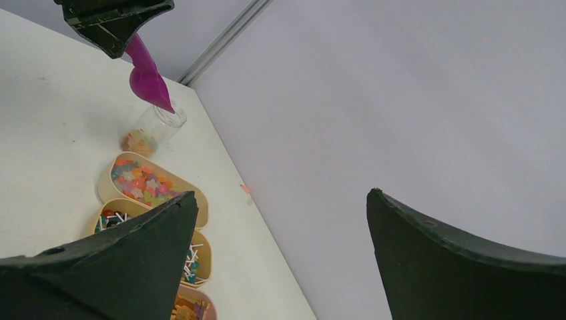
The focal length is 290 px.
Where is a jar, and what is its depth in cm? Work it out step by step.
Position in the image: (158, 125)
Edge pixels: (139, 117), (165, 142)
Size in pixels = sqrt((165 - 139)^2 + (142 - 117)^2) = 36 px
Real size ≈ 6.3 cm
Distance = focal length * real size / size in pixels = 290 * 6.3 / 36 = 50.8 cm
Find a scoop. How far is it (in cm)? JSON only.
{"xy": [148, 86], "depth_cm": 41.4}
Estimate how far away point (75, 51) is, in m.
0.60
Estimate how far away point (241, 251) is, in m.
0.63
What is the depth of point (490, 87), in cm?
57.2
